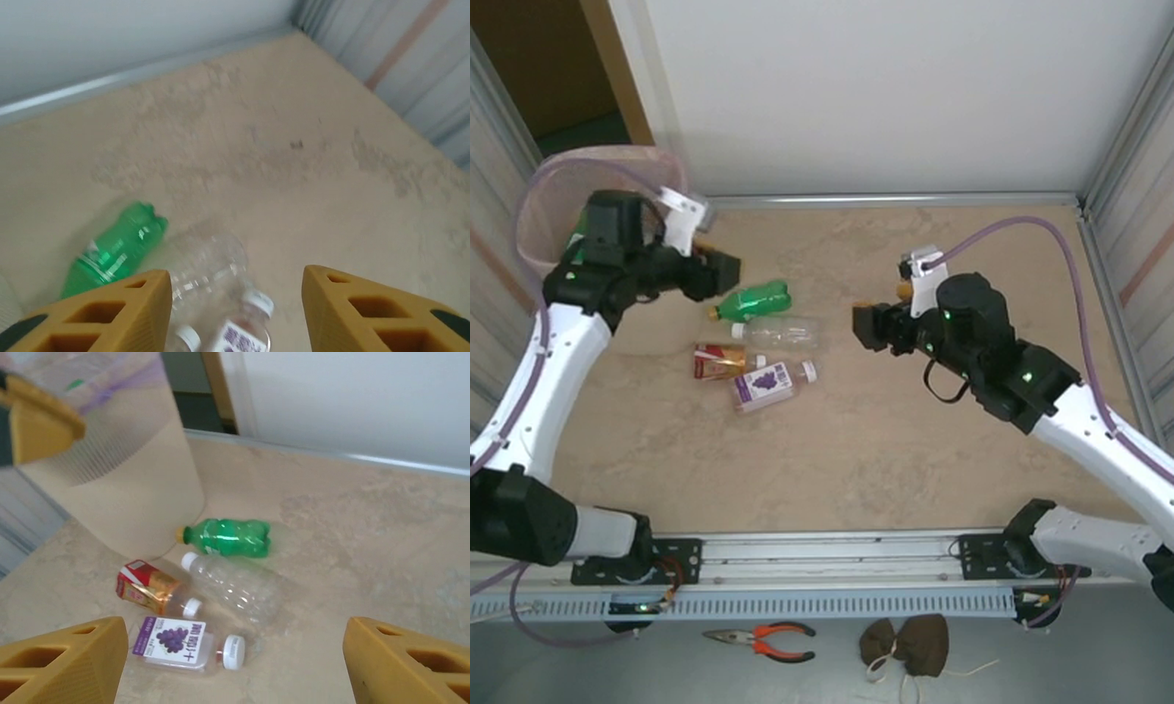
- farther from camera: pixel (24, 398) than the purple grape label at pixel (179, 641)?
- Nope
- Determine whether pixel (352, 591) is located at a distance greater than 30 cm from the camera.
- Yep
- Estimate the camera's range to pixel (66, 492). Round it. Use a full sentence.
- Looking through the camera, pixel (66, 492) is about 39 cm away.
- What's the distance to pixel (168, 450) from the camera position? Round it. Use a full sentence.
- In camera coordinates, pixel (168, 450) has a depth of 44 cm.
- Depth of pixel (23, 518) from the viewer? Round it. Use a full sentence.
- The camera is separated from pixel (23, 518) by 66 cm.
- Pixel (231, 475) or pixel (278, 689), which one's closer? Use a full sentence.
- For pixel (278, 689) versus pixel (231, 475), closer to the camera is pixel (278, 689).
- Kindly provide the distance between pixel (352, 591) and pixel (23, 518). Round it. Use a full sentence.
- Between pixel (352, 591) and pixel (23, 518), the distance is 71 cm.
